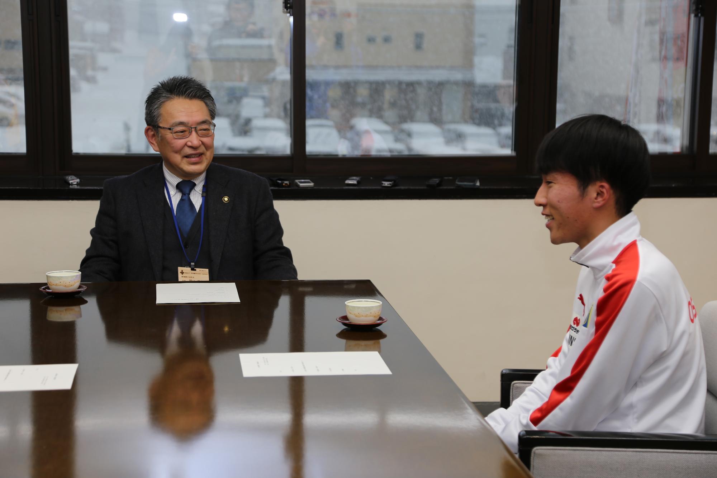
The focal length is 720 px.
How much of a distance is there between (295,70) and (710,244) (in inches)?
84.1

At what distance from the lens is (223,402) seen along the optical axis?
1.24 m

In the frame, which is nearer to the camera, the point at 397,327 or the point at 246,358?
the point at 246,358

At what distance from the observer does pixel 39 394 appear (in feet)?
4.17

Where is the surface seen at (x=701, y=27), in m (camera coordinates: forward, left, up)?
(3.54, -1.68, 1.03)

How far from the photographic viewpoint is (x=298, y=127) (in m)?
3.42

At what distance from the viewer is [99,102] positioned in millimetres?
3344

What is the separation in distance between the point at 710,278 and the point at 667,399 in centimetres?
227

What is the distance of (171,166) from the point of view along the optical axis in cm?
263

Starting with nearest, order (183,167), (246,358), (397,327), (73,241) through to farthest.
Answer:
(246,358) < (397,327) < (183,167) < (73,241)

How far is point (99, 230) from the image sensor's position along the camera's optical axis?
8.54ft

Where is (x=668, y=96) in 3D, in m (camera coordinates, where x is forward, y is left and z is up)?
(3.61, -1.55, 0.71)

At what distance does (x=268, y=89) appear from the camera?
11.2ft

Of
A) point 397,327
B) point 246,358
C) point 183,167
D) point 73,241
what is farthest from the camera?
point 73,241

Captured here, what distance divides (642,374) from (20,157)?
289cm

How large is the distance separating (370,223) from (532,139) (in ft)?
3.04

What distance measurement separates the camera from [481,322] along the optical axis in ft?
11.2

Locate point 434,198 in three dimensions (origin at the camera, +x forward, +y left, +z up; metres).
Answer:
(3.32, -0.35, 0.18)

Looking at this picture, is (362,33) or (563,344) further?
(362,33)

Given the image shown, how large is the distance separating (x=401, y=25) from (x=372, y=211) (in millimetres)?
911

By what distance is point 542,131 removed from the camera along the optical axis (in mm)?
3535

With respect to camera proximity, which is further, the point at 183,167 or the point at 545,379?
the point at 183,167

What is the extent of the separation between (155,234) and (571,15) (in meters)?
2.26
